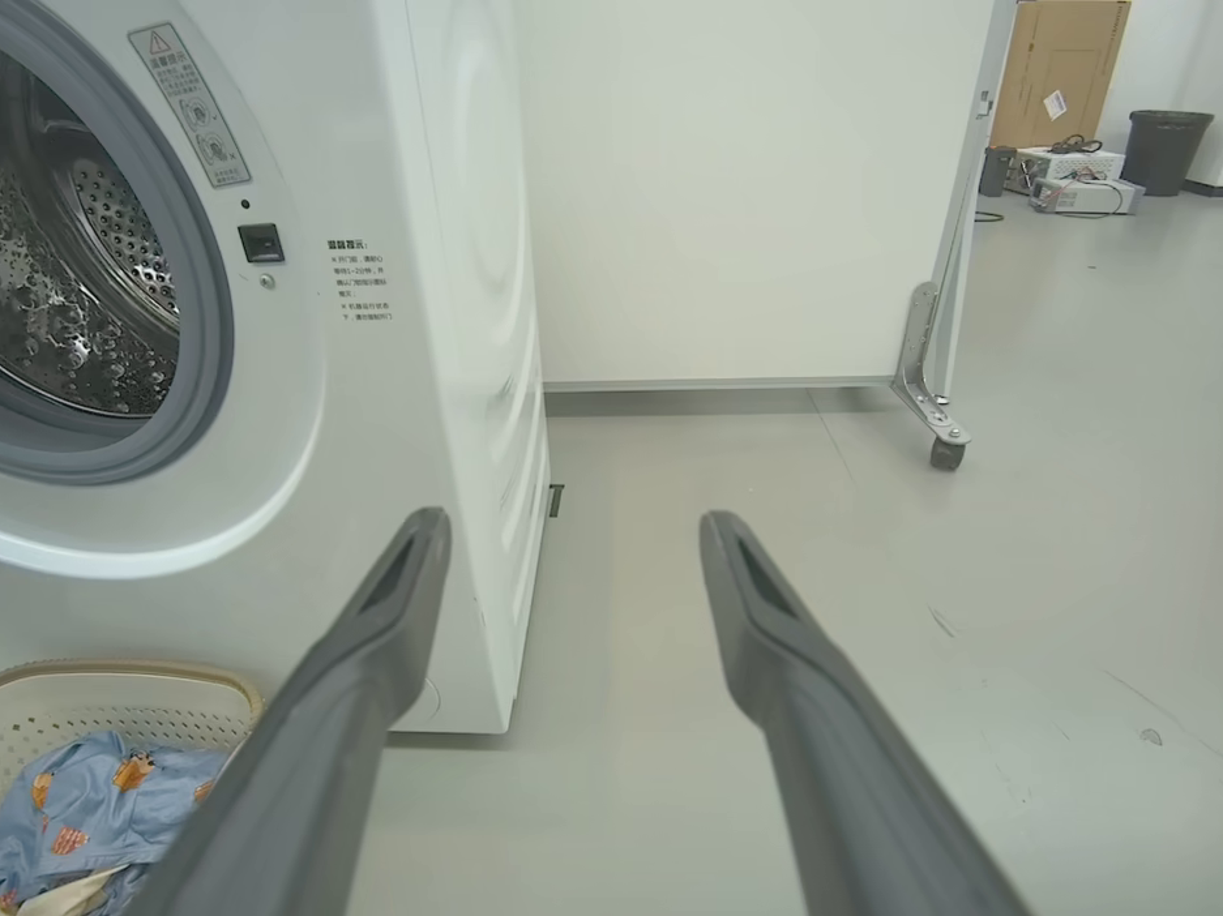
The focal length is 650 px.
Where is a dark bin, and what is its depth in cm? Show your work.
Location: (1162, 145)
Endpoints: (1126, 147), (1194, 157)
Span in the image = √((1194 - 1126)² + (157 - 147)²) = 69 px
Actual span ≈ 22.0 cm
Distance from the camera = focal length × actual span / span in the image = 650 × 22.0 / 69 = 207.2 cm
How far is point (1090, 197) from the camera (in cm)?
208.5
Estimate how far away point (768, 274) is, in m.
0.91
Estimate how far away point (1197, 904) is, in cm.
43.0
